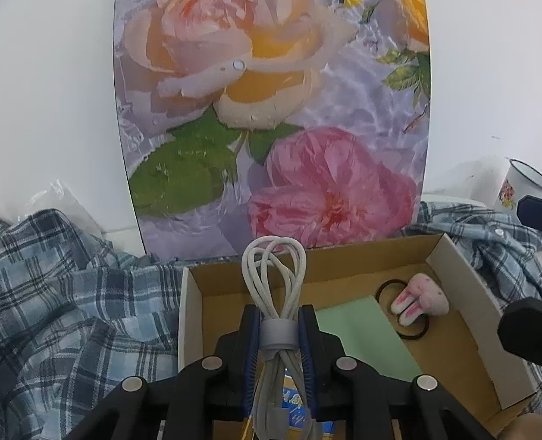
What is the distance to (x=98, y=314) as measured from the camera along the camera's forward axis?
17.2cm

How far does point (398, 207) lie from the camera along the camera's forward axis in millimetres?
263

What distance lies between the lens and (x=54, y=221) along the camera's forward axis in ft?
0.688

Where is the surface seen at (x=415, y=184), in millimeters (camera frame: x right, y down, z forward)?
(155, -41, 255)

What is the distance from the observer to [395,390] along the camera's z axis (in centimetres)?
6.2

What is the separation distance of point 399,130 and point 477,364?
0.232 metres

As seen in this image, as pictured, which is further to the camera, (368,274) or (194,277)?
(368,274)

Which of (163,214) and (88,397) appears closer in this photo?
(88,397)

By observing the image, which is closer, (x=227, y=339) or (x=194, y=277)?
(x=227, y=339)

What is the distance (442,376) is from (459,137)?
1.113ft

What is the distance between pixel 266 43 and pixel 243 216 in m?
0.159

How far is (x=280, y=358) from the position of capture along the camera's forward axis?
10.4cm

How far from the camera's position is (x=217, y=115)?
0.207 metres

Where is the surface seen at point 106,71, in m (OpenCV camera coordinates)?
(-0.161, -0.151, 0.194)

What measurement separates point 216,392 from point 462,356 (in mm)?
215

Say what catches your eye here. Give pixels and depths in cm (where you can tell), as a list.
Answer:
- coiled white charging cable (278, 331)
- floral rose poster (274, 100): 20.8 cm
- blue plaid shirt (49, 319)
- open brown cardboard box (468, 294): 18.6 cm

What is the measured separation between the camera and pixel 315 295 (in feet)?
0.713

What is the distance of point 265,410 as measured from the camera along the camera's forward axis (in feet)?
0.288
